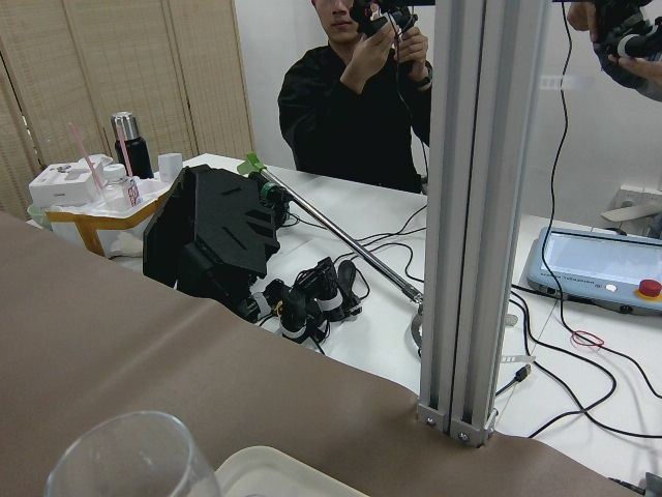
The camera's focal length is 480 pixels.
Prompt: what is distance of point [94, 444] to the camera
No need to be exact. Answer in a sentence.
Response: Measured from the camera, point [94, 444] is 23 centimetres away.

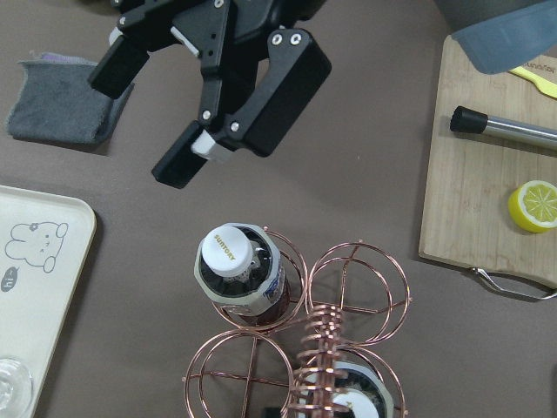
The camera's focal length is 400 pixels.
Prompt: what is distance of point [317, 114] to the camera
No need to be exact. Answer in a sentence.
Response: Measured from the camera, point [317, 114] is 54 centimetres away.

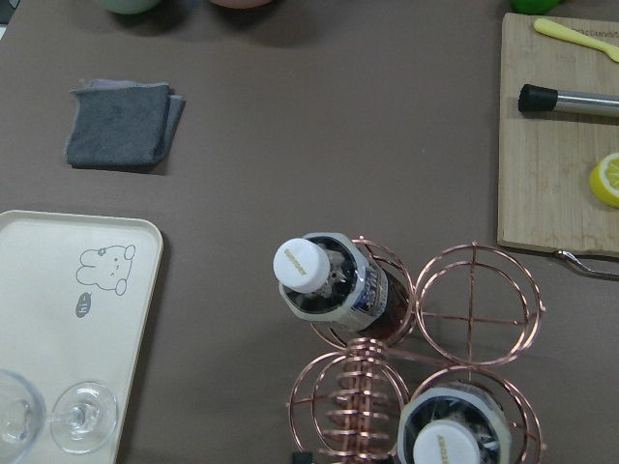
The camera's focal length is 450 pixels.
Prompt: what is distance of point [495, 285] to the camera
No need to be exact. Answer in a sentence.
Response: Measured from the camera, point [495, 285] is 48 centimetres away.

